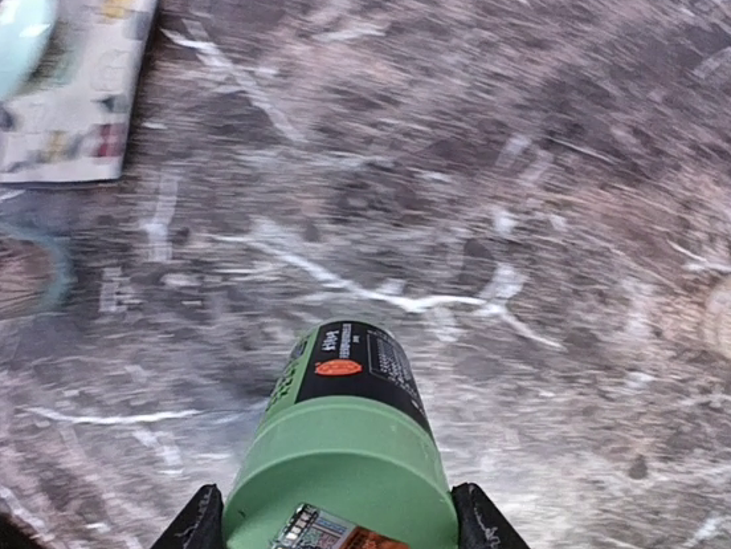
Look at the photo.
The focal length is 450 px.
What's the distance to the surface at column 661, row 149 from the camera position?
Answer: By my estimate, the surface at column 661, row 149 is 8.6 inches from the camera.
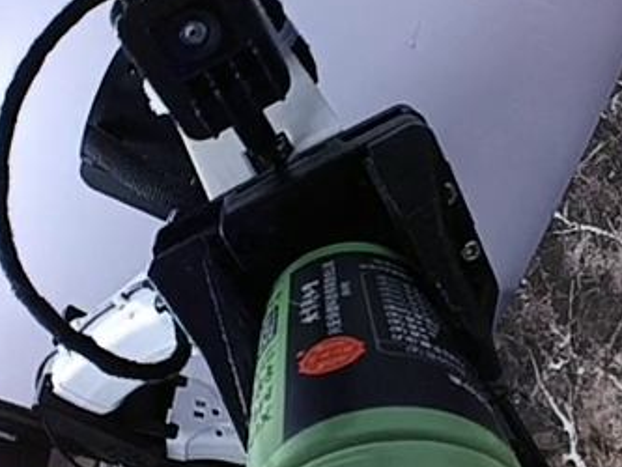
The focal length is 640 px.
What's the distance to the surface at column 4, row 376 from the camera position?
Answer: By my estimate, the surface at column 4, row 376 is 28.8 inches from the camera.
